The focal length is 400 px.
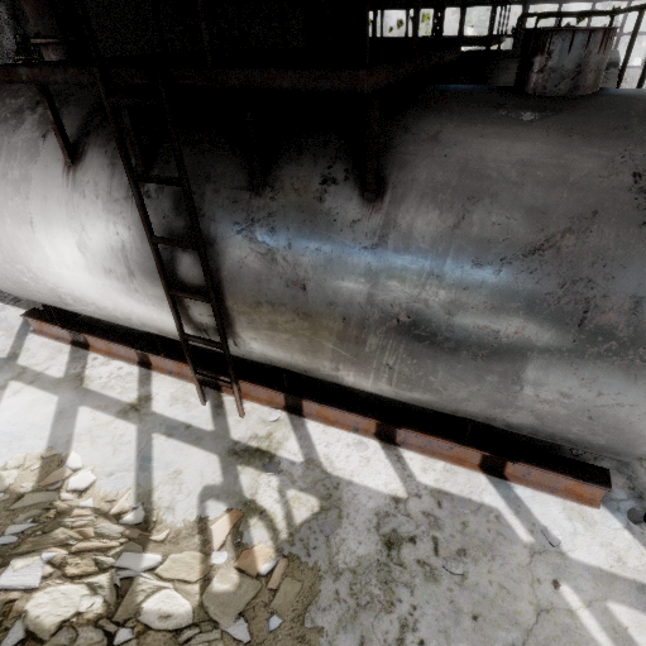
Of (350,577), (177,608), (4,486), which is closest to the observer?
(177,608)

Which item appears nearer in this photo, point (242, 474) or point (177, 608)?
point (177, 608)

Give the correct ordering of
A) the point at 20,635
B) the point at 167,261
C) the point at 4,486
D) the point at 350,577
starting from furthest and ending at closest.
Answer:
1. the point at 4,486
2. the point at 167,261
3. the point at 350,577
4. the point at 20,635

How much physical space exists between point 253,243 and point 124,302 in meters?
2.24

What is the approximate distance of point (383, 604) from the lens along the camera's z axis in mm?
3617

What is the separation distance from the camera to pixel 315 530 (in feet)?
13.8

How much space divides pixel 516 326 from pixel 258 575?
3283 millimetres

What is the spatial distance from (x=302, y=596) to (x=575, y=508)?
2.98 metres

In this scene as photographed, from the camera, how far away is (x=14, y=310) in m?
8.06

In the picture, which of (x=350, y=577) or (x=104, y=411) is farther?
(x=104, y=411)

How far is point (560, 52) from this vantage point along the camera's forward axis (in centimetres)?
318

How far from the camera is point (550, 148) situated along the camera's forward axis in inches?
118

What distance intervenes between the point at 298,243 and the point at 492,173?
170cm

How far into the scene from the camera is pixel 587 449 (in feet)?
12.3

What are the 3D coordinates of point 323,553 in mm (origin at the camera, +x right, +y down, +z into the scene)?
(10, 2286, 4019)

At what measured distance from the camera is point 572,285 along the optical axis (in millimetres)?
2856

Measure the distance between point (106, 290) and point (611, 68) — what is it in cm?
1043

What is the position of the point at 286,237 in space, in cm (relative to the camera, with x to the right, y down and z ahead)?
(-32, -79, 371)

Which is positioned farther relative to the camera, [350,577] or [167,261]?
[167,261]

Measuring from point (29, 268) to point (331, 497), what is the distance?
4.87 meters

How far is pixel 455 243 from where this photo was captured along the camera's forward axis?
10.3ft

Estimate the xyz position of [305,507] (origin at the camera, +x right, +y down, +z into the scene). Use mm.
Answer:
(-182, 2012, 4422)

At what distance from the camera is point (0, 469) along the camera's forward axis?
5059mm
